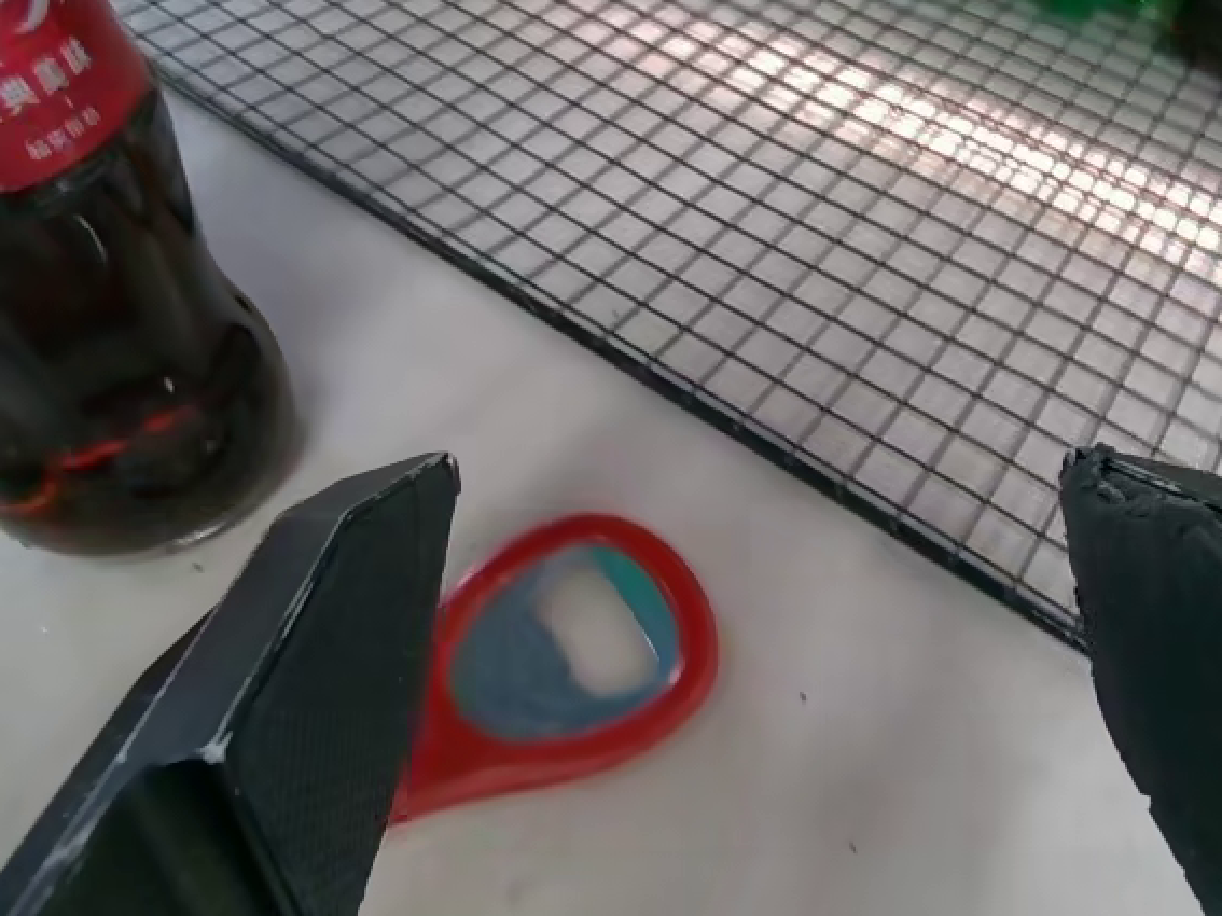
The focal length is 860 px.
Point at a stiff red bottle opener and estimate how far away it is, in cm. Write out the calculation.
Location: (507, 725)
Endpoints: (507, 546), (569, 779)
Span in the image = √((569 − 507)² + (779 − 546)²) = 241 px
Physical span ≈ 4.4 cm
Depth = focal length × physical span / span in the image = 860 × 4.4 / 241 = 15.7 cm
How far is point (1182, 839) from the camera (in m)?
0.074
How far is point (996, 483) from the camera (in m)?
0.185
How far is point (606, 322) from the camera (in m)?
0.202
